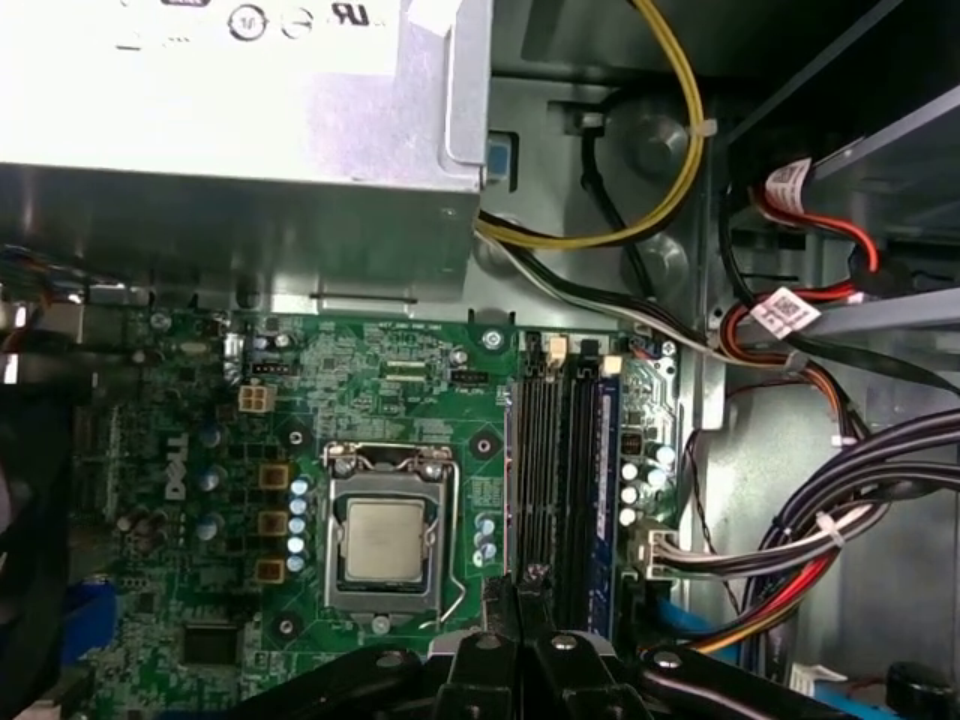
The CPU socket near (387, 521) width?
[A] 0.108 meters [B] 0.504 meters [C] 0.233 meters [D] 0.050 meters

[D] 0.050 meters

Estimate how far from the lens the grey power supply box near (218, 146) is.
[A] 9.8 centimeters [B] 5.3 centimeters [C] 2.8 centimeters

[A] 9.8 centimeters

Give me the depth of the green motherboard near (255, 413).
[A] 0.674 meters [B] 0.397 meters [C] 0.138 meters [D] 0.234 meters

[D] 0.234 meters

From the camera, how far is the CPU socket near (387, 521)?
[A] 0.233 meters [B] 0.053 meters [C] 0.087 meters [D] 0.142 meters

[A] 0.233 meters

